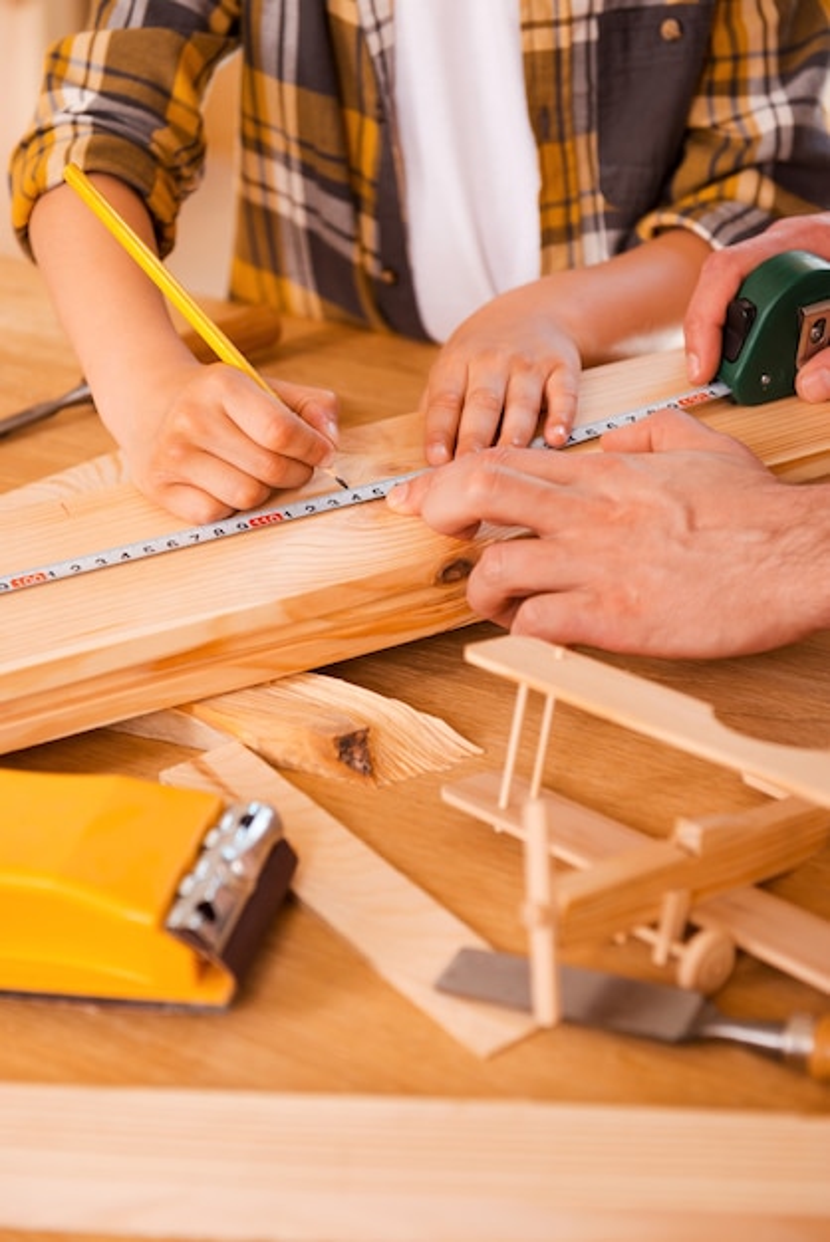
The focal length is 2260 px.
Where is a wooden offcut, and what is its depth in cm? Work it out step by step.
Location: (314, 729)
Endpoints: (124, 721), (477, 748)
Size in the image = √((477 − 124)² + (748 − 721)²) = 354 px
Physical size ≈ 12.8 cm
Distance from the camera = focal length × physical size / size in the image = 2260 × 12.8 / 354 = 81.7 cm
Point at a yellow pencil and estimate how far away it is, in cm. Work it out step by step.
Location: (163, 280)
Endpoints: (64, 169), (346, 487)
Size in the image = √((346 − 64)² + (487 − 169)²) = 425 px
Physical size ≈ 17.7 cm
Distance from the camera = focal length × physical size / size in the image = 2260 × 17.7 / 425 = 94.1 cm
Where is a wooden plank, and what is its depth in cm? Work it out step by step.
Location: (364, 897)
Endpoints: (213, 750), (515, 1040)
Size in the image = √((515 − 213)² + (1040 − 750)²) = 419 px
Physical size ≈ 13.6 cm
Distance from the camera = focal length × physical size / size in the image = 2260 × 13.6 / 419 = 73.4 cm
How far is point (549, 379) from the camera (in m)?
0.97
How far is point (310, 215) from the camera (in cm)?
128.9
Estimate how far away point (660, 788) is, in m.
0.80
